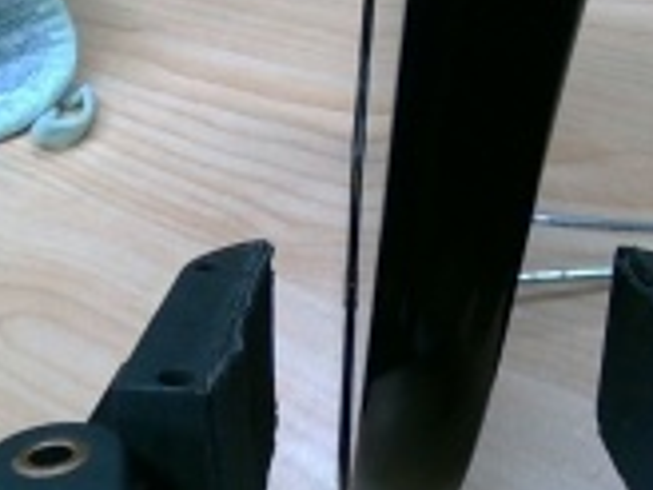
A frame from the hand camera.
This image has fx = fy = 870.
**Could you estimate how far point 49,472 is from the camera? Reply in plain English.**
The estimated depth of point 49,472 from the camera is 6.8 cm.

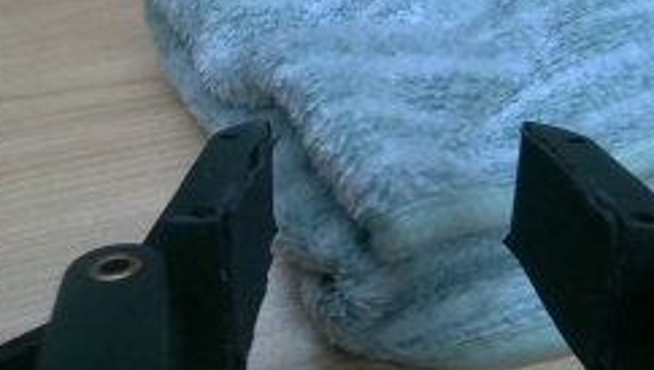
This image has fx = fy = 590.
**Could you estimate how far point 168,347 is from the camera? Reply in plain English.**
The estimated depth of point 168,347 from the camera is 5.9 cm.

